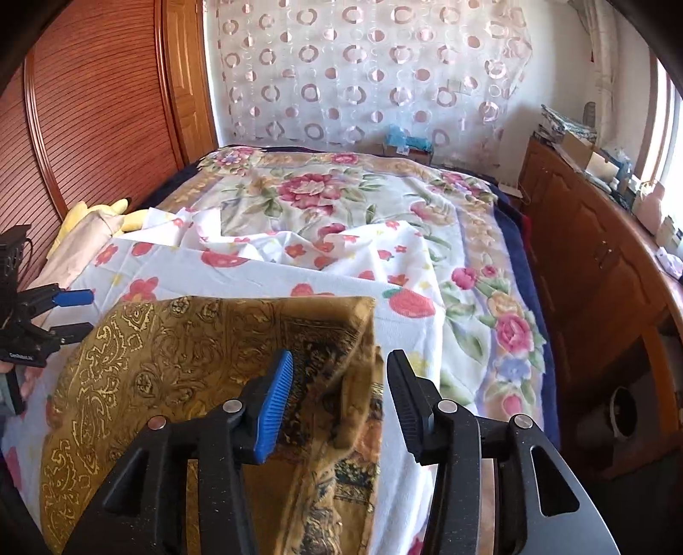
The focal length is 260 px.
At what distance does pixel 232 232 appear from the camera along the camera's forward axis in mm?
758

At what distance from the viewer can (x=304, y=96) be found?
1470 millimetres

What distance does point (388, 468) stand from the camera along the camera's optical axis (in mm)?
173

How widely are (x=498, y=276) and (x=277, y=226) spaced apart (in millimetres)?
666

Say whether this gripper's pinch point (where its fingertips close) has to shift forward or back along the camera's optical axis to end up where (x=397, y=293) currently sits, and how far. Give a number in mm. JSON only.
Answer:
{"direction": "forward", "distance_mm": 161}

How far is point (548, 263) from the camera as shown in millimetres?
1157

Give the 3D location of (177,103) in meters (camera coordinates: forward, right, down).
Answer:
(0.857, -0.784, -0.910)

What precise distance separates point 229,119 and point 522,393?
239.7 cm

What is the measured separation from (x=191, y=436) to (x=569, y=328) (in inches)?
55.58

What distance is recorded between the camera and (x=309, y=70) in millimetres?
1316

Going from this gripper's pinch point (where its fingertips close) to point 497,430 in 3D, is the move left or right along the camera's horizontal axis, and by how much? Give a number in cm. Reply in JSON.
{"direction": "right", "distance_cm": 4.8}

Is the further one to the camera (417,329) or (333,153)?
(333,153)

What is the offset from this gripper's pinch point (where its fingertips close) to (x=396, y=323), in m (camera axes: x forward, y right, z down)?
(0.135, 0.055, -0.006)

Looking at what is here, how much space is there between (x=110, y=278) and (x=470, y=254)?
33.35 inches

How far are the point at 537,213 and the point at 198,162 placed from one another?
195.9cm

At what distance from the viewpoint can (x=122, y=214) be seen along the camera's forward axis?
2.581 feet

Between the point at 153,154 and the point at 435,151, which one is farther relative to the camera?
the point at 435,151

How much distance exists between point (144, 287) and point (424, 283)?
0.54m

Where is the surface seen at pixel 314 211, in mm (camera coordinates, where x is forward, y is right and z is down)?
(848, -86, -267)

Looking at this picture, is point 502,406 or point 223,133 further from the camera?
point 223,133

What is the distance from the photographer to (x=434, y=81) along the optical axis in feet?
3.99

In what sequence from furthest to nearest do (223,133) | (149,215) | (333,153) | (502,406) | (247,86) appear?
(223,133), (247,86), (333,153), (149,215), (502,406)

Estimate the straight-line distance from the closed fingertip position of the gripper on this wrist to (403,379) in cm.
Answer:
4.4

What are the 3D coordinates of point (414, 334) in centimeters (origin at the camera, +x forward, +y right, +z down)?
(25.5, 7.3, 4.1)

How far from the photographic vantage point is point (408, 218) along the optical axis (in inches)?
32.27

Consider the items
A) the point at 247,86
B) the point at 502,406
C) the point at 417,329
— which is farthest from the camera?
the point at 247,86

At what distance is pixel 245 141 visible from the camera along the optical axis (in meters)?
1.81
